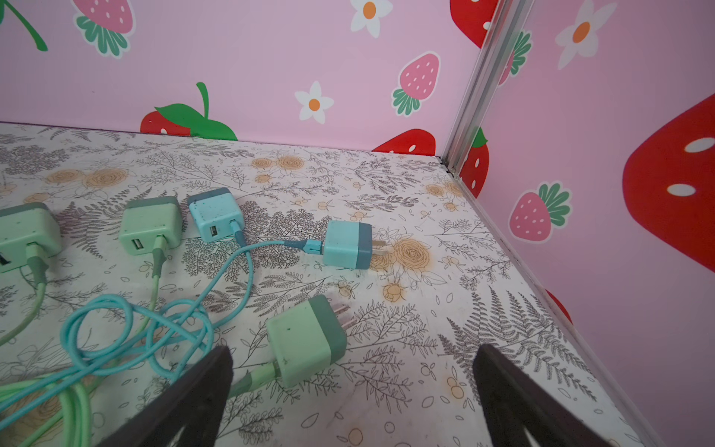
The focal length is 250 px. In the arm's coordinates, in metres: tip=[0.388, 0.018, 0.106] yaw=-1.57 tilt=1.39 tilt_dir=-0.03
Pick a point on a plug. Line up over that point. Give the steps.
Plug: at (214, 208)
Going straight down, the gripper lands at: (329, 440)
Offset right in the image ~ -0.125 m
Offset up in the image ~ 0.156 m
Image right, in the arm's axes = (cos(yaw), sin(yaw)) = (cos(-1.57), sin(-1.57)) = (0.001, -1.000)
Image up, in the arm's axes = (-sin(yaw), cos(yaw)) = (1.000, 0.001)
Move = offset right * image right + offset up * image up = -0.125 * (0.001, -1.000) + 0.156 * (1.000, 0.001) = (0.156, 0.125) m
New position = tip + move = (0.388, 0.018) + (0.156, 0.125) = (0.544, 0.143) m
Distance to move = sqrt(0.156**2 + 0.125**2) = 0.200 m
Lined up to begin with (within 0.02 m)? 0.200 >= 0.02, so no
